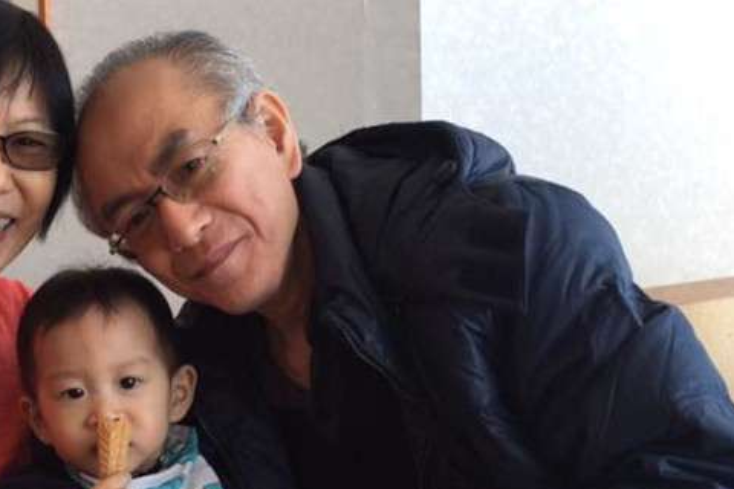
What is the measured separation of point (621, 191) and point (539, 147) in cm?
38

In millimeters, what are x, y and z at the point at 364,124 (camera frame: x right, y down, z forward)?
(-9, -289, 2657)

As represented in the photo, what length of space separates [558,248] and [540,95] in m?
1.75

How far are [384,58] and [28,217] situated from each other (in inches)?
53.2

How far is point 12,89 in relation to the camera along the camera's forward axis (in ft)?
4.56

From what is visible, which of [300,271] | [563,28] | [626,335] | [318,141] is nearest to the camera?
[626,335]

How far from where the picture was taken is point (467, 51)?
2.81 metres

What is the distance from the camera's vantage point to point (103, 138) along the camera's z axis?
1.44 m

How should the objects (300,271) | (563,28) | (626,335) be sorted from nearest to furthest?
(626,335) < (300,271) < (563,28)

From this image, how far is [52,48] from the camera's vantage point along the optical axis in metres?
1.45

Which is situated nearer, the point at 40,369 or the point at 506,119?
the point at 40,369

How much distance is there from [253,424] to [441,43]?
4.78 ft

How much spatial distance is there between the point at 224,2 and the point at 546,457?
1.55 metres

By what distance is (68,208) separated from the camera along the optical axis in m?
2.50

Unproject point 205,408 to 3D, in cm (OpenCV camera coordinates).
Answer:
(-23, 24, 155)

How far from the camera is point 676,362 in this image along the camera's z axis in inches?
51.3

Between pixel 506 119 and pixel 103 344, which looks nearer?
pixel 103 344

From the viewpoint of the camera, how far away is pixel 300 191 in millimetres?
1505

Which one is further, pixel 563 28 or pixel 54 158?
pixel 563 28

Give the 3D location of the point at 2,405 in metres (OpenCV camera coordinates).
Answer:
(-0.53, 0.23, 1.52)

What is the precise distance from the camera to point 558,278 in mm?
1344

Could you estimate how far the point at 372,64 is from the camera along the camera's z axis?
2.63 meters

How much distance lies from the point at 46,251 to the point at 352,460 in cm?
125
